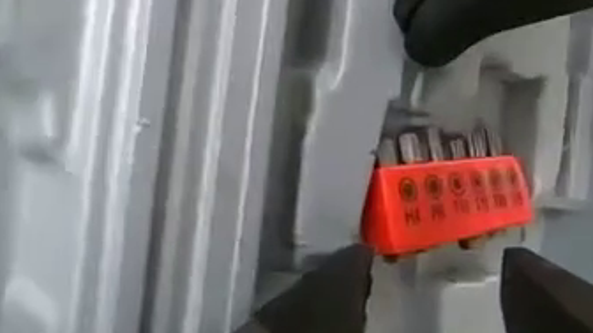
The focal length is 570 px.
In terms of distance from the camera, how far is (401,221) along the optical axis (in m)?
0.107

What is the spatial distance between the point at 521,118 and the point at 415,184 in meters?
0.045

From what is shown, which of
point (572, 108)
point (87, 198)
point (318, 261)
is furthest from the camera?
point (572, 108)

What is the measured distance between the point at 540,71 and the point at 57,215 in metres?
0.111

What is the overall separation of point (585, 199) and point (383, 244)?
7.1cm

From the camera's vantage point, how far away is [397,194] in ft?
0.354

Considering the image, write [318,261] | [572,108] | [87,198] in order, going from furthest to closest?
[572,108] > [318,261] > [87,198]

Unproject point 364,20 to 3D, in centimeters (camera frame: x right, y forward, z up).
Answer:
(1.2, 10.1, 2.6)

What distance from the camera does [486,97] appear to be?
131mm

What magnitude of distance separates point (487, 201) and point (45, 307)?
0.086 m

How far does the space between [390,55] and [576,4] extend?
3.4 centimetres

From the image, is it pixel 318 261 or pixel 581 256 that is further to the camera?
pixel 581 256

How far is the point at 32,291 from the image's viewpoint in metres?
0.083

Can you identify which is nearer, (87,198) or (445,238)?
(87,198)

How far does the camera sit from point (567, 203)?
0.144 m

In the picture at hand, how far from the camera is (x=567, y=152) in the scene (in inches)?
5.64

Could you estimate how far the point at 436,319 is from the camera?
0.121 m

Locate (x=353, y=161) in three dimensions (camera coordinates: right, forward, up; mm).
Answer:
(11, 105, 1)

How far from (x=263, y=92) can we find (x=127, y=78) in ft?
0.063

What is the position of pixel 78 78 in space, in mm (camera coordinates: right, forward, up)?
(-29, 83, 12)

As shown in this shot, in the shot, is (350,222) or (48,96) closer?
(48,96)

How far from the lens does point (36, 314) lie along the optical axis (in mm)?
83

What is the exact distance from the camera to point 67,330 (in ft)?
0.268
